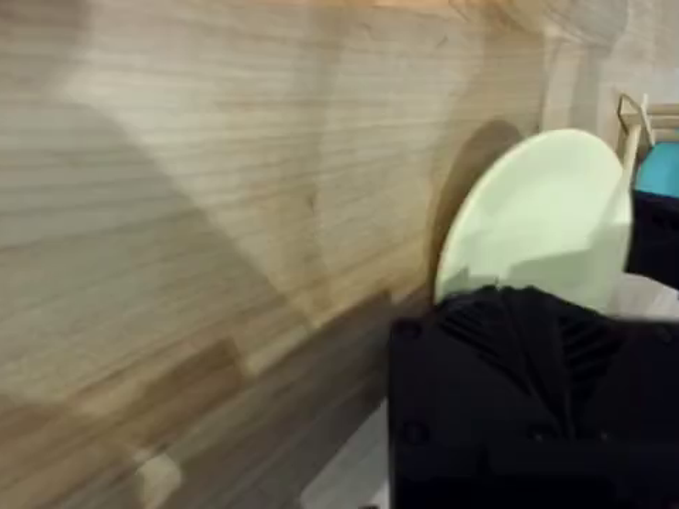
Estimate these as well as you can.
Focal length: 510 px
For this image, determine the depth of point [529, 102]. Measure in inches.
It's roughly 9.2in from the lens.
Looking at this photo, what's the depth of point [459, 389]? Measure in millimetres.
It's about 135mm away.
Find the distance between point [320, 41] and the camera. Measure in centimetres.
Somewhere near 13.0cm.
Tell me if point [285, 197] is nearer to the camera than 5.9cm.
No.
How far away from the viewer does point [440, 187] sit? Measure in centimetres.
17.6cm or so.
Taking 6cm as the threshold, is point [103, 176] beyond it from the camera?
Yes.
